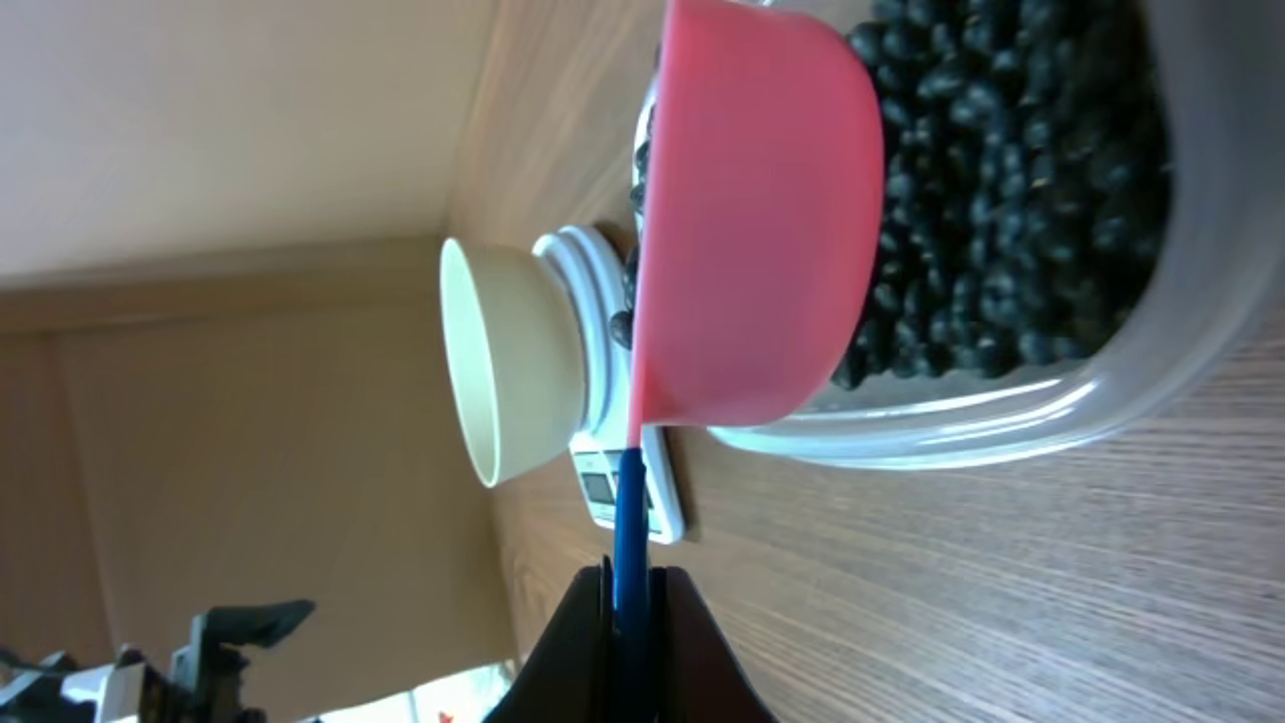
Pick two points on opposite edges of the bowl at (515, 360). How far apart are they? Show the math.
Actual size ≈ 13.7 cm
Edges: (500, 247), (530, 468)
Size in pixels = √((530 − 500)² + (468 − 247)²) = 223 px
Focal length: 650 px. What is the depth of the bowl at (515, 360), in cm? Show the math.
Depth = focal length × actual size / size in pixels = 650 × 13.7 / 223 = 39.9 cm
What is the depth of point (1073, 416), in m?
0.097
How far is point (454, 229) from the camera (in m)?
1.026
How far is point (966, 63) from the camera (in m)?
0.135
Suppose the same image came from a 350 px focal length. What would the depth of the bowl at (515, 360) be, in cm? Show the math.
Depth = focal length × actual size / size in pixels = 350 × 13.7 / 223 = 21.5 cm
